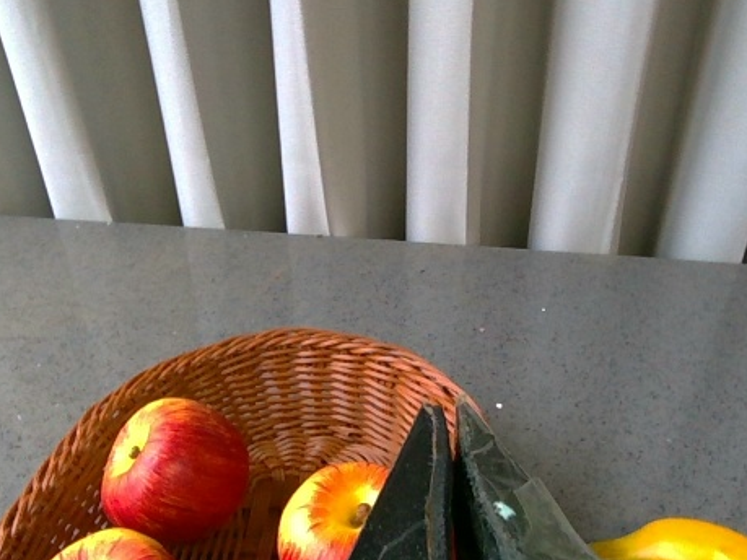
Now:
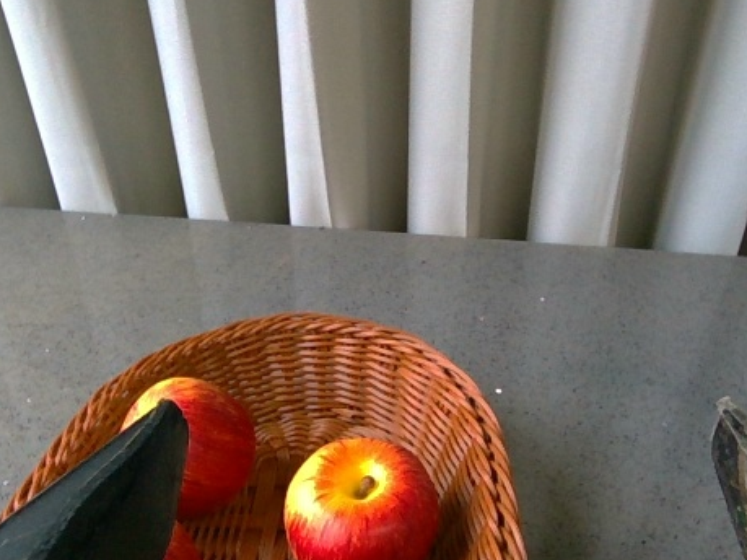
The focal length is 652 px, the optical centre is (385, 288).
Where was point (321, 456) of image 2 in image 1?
[315, 482]
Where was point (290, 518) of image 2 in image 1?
[283, 547]
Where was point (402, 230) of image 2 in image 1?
[401, 238]
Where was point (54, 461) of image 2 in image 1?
[41, 486]
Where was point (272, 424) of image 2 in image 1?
[267, 442]
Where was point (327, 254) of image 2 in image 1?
[325, 263]
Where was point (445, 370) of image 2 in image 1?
[443, 388]
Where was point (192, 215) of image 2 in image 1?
[188, 223]
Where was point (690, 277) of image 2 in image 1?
[694, 286]
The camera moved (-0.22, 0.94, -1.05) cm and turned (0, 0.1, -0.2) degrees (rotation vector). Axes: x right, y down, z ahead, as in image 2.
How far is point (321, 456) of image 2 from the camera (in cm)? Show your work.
Same point in image 1: (315, 482)
Lens distortion: small
With the camera's turn undone = (315, 482) rotated by (0, -0.1, 0.2) degrees = (313, 482)
Disparity in y = 482 - 456 = 26 px
Pixels from centre = 482 - 288 = 194 px
Depth = (focal length * move down - pixels from centre * move ahead) / disparity = (652 * 0.94 - 194 * (-1.05)) / 26 = (612.88 - (-203.7)) / 26 = 816.58 / 26 = 31.4 cm
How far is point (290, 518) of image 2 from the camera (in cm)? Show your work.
Same point in image 1: (283, 547)
Lens distortion: small
With the camera's turn undone = (283, 547) rotated by (0, -0.1, 0.2) degrees = (281, 547)
Disparity in y = 547 - 518 = 29 px
Pixels from centre = 547 - 288 = 259 px
Depth = (focal length * move down - pixels from centre * move ahead) / disparity = (652 * 0.94 - 259 * (-1.05)) / 29 = (612.88 - (-271.95)) / 29 = 884.83 / 29 = 30.5 cm
